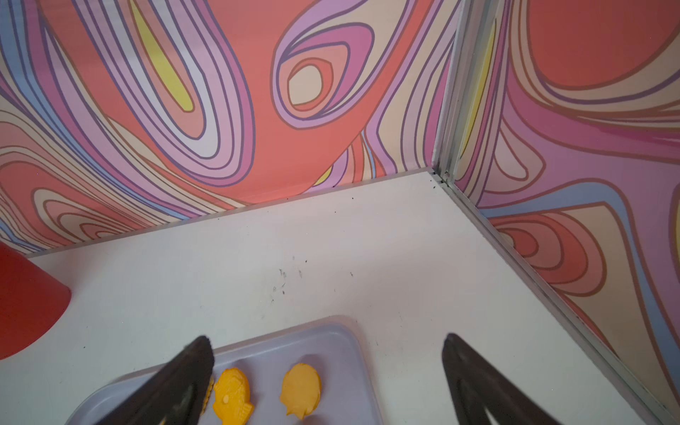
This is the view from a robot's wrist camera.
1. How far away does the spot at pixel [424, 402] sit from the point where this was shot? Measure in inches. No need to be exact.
9in from the camera.
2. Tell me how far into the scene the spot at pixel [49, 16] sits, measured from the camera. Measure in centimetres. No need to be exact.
The depth is 30cm.
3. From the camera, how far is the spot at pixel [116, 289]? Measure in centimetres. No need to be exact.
It's about 37cm away.
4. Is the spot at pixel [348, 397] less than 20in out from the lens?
yes
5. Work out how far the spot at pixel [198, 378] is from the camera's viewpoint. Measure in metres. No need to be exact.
Roughly 0.09m from the viewpoint.
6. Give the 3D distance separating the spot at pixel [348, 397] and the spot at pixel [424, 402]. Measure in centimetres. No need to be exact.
About 7cm apart.
